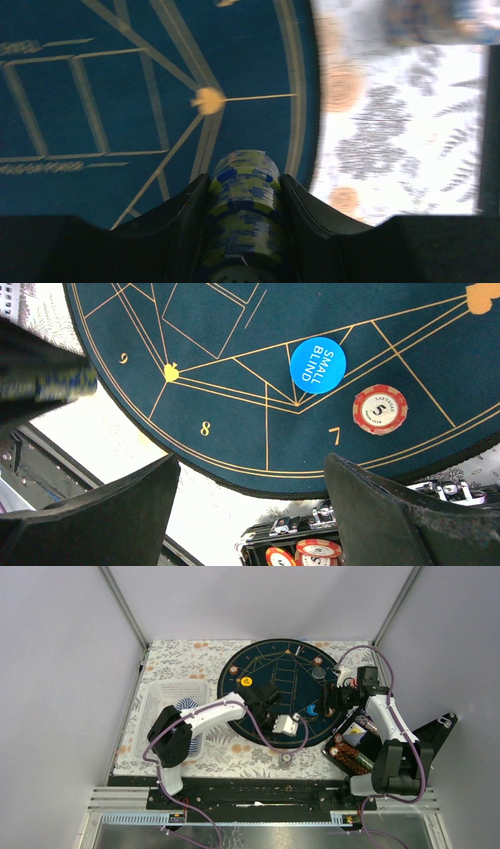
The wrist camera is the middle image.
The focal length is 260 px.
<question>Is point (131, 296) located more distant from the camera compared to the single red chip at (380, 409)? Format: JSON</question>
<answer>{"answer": true}</answer>
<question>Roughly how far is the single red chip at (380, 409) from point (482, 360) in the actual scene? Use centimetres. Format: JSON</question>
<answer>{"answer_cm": 7.8}</answer>
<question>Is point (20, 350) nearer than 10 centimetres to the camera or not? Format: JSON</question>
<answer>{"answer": false}</answer>
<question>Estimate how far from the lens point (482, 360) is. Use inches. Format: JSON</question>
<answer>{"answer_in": 7.4}</answer>
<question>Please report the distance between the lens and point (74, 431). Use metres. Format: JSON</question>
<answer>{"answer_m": 0.402}</answer>
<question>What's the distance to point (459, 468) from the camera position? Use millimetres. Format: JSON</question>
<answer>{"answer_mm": 207}</answer>
